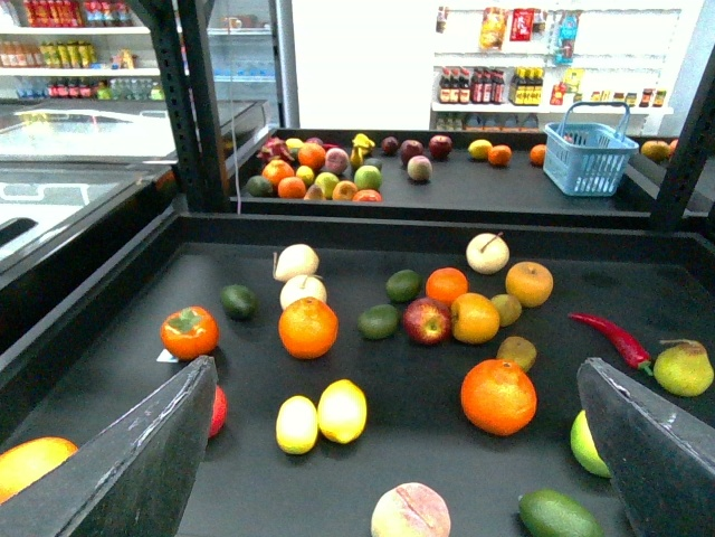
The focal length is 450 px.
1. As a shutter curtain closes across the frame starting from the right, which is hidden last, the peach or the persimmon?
the persimmon
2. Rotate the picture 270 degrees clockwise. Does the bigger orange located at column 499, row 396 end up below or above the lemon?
above
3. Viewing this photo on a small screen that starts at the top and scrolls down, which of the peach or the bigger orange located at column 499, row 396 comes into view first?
the bigger orange
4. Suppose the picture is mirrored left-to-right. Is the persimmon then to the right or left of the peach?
right
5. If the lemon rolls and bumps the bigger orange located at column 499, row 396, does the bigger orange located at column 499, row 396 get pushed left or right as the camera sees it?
right
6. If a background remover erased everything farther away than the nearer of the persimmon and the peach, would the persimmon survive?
no
